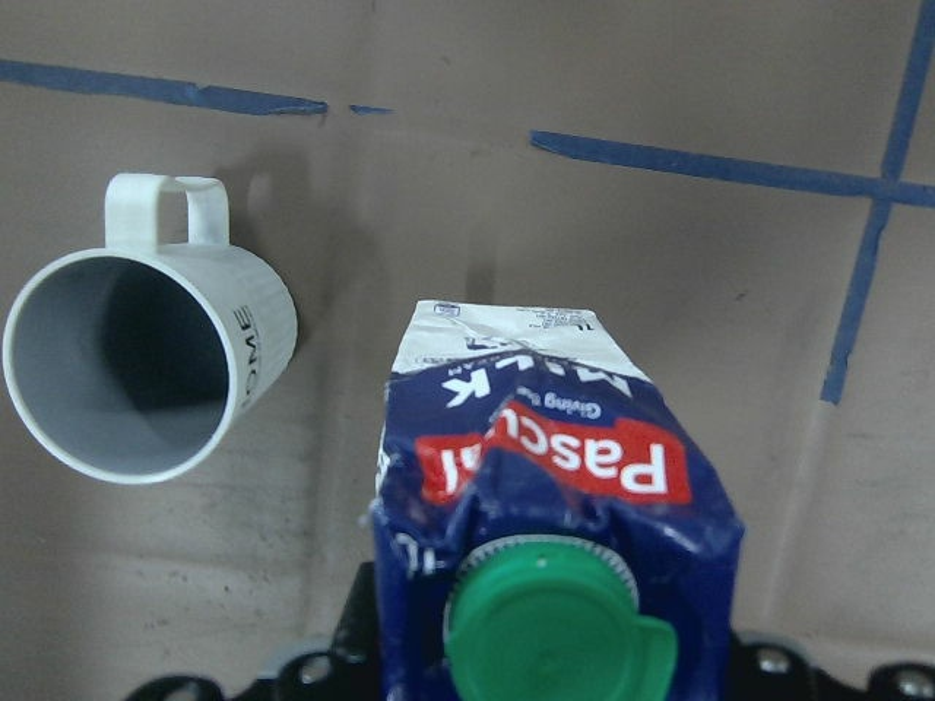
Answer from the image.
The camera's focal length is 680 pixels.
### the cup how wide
It measures about 77 mm.

